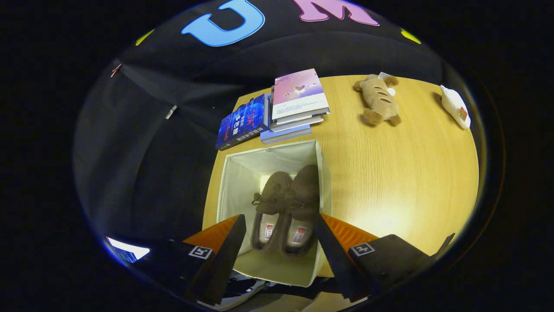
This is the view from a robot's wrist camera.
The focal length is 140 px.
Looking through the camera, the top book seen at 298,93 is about 0.382 m away.
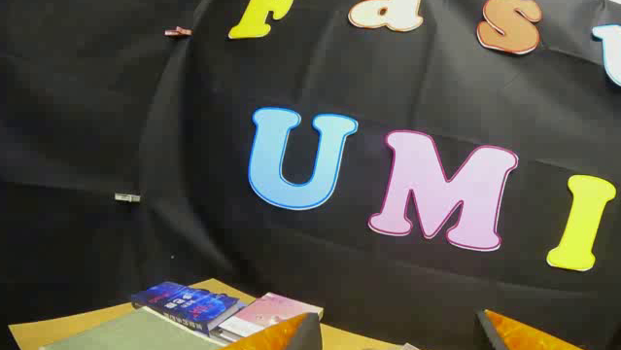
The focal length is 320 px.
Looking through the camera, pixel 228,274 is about 1.107 m away.
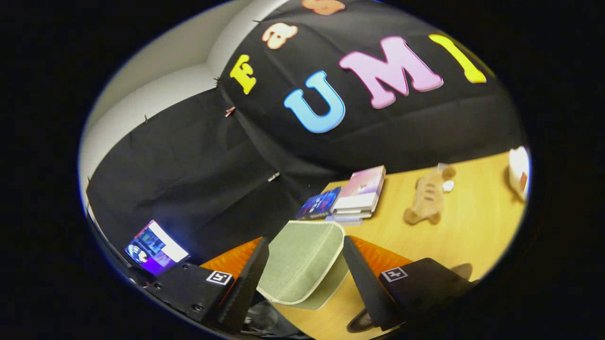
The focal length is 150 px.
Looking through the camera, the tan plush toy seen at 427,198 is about 0.356 m away.
